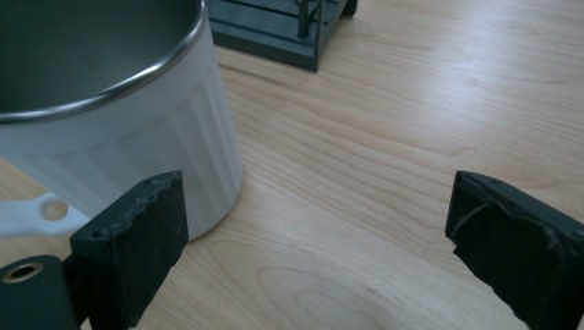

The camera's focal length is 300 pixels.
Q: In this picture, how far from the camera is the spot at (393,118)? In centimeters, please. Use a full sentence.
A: From the lens, the spot at (393,118) is about 20.5 cm away.
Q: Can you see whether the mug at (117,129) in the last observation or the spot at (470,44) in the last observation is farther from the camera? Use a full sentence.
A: Measured from the camera, the farther of the mug at (117,129) in the last observation and the spot at (470,44) in the last observation is the spot at (470,44) in the last observation.
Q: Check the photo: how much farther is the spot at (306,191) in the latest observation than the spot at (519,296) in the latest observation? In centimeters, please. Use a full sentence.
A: The distance from the camera to the spot at (306,191) in the latest observation exceeds that to the spot at (519,296) in the latest observation by 10.7 cm.
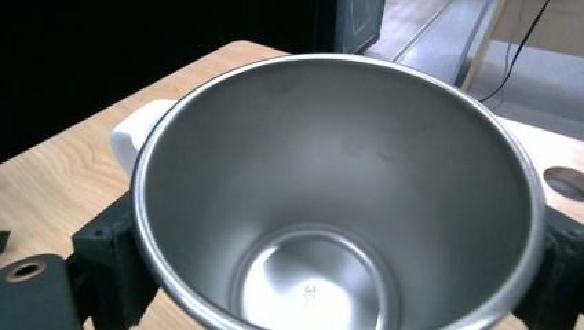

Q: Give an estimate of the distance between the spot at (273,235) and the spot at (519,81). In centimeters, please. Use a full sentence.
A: The distance separating the spot at (273,235) and the spot at (519,81) is roughly 208.8 cm.
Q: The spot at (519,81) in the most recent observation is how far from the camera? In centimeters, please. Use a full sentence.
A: The spot at (519,81) in the most recent observation lies at roughly 168.1 cm from the camera.
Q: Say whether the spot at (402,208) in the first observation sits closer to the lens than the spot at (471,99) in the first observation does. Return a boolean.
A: True
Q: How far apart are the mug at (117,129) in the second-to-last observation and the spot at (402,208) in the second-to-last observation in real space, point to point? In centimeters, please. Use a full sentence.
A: The 3D distance between the mug at (117,129) in the second-to-last observation and the spot at (402,208) in the second-to-last observation comes to 14.2 cm.
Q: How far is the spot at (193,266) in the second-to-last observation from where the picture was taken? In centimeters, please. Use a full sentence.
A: The photo places the spot at (193,266) in the second-to-last observation at a depth of 15.1 cm.
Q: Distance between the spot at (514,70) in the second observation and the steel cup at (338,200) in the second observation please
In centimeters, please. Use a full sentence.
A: Going straight from the spot at (514,70) in the second observation to the steel cup at (338,200) in the second observation covers 217.9 cm.
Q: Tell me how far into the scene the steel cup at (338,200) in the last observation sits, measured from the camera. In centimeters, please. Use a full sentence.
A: The camera is separated from the steel cup at (338,200) in the last observation by 12.4 cm.
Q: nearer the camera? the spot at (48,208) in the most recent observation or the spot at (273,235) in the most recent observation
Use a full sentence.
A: Between the spot at (48,208) in the most recent observation and the spot at (273,235) in the most recent observation, the one closer to the camera is the spot at (273,235) in the most recent observation.
